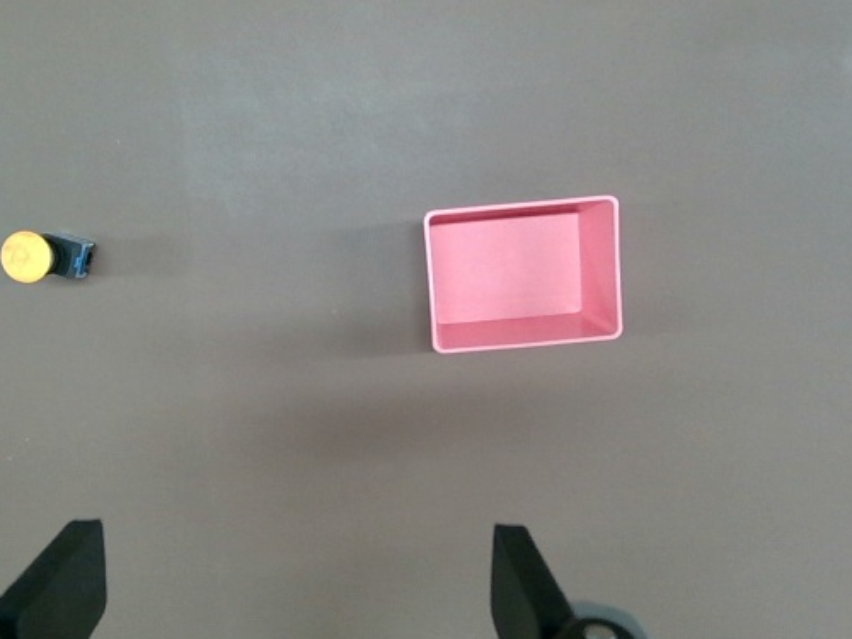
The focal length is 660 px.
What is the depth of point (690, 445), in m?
0.578
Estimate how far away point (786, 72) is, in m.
0.530
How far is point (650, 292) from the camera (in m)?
0.560
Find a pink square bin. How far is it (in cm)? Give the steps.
Position in the image: (523, 273)
Opposite edges: (430, 282), (620, 266)
Apparent span = sqrt((620 - 430)^2 + (282 - 266)^2) = 191 px
True span: about 15.2 cm
Depth = focal length * true span / apparent span = 660 * 15.2 / 191 = 52.5 cm
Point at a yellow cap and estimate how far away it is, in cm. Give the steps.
Position in the image: (28, 254)
Opposite edges: (8, 238), (45, 275)
Apparent span = sqrt((45 - 8)^2 + (275 - 238)^2) = 52 px
True span: about 4.1 cm
Depth = focal length * true span / apparent span = 660 * 4.1 / 52 = 52.0 cm
